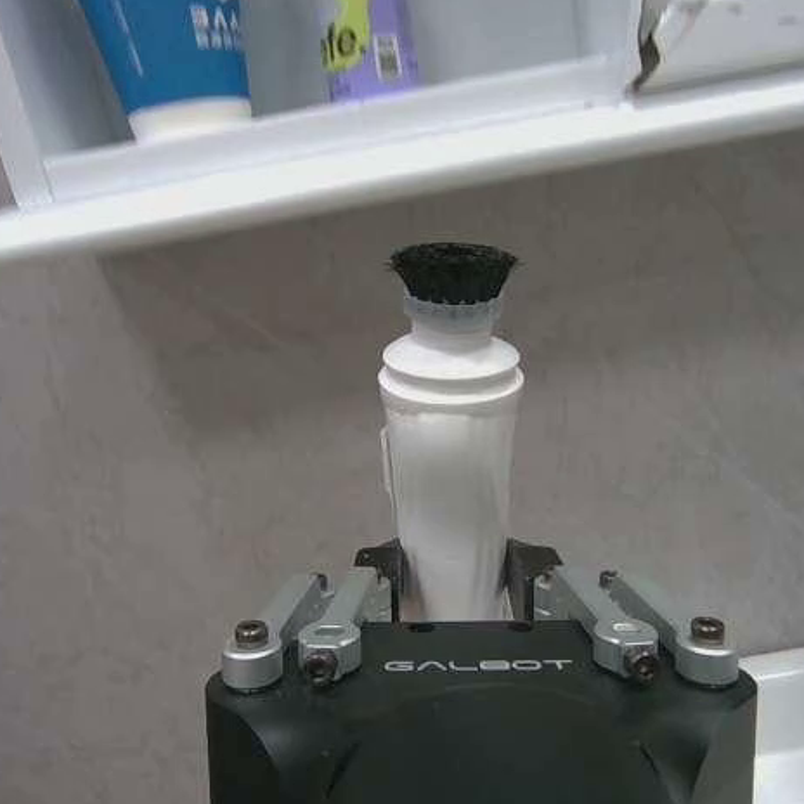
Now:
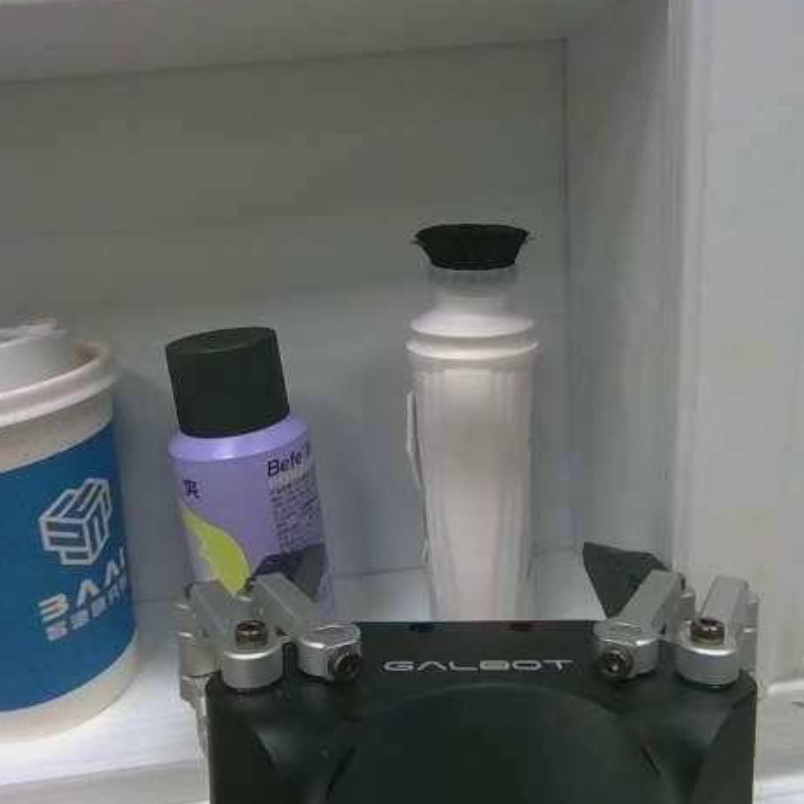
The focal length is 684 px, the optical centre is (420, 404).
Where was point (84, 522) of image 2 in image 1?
out of view
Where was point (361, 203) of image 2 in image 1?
out of view
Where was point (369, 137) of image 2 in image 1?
out of view
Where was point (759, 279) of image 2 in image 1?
out of view
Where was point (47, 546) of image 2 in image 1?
out of view
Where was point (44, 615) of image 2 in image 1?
[191, 17]
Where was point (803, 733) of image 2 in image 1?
[736, 37]
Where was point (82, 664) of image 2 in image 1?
[215, 73]
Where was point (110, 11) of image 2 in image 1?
out of view
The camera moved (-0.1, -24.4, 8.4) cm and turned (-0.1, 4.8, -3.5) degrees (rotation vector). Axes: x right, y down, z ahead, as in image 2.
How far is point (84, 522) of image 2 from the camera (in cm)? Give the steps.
Same point in image 1: out of view, so can't triangulate
Estimated depth ~ 21.0 cm
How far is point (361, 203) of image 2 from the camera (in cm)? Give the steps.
Same point in image 1: out of view, so can't triangulate
Estimated depth ~ 25.4 cm
